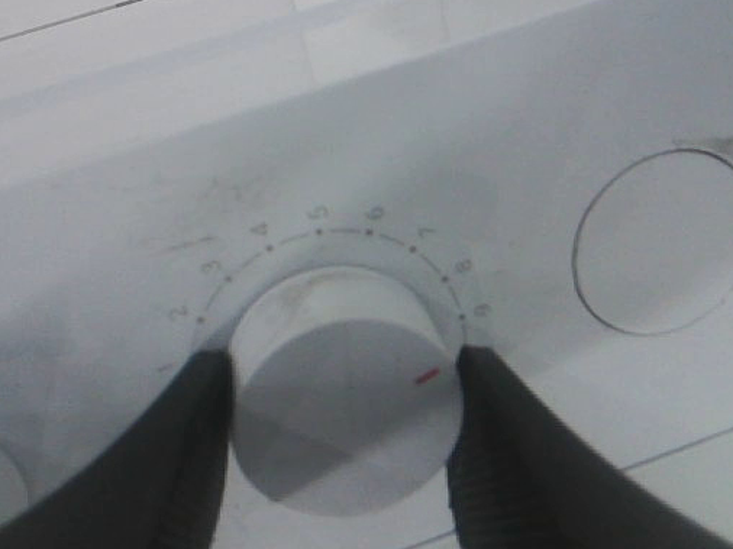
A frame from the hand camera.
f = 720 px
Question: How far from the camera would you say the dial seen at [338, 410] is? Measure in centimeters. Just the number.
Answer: 10.5

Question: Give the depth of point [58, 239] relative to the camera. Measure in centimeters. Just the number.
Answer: 11.1

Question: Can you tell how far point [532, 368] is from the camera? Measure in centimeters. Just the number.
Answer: 14.7

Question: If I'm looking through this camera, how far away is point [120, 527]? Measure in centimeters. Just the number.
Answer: 7.1

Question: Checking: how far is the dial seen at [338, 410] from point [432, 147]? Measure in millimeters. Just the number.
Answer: 45

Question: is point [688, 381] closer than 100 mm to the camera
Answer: no

